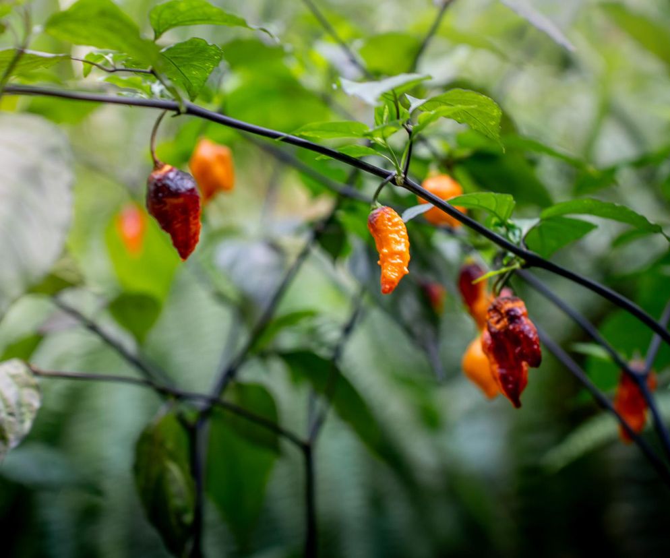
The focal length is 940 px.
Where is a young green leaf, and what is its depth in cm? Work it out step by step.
Position in the image: (602, 212)
Edges: (544, 209), (660, 226)
Apparent size = sqrt((660 - 544)^2 + (226 - 209)^2) = 117 px
Real size: about 5.1 cm
Distance = focal length * real size / apparent size = 940 * 5.1 / 117 = 41.0 cm
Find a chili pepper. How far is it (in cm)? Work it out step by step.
Position in the image: (510, 345)
Edges: (506, 296), (517, 407)
Apparent size = sqrt((517 - 506)^2 + (407 - 296)^2) = 112 px
Real size: about 5.1 cm
Distance = focal length * real size / apparent size = 940 * 5.1 / 112 = 42.8 cm
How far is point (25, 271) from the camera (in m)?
0.37
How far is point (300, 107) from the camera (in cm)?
63.3
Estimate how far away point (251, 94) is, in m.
0.61
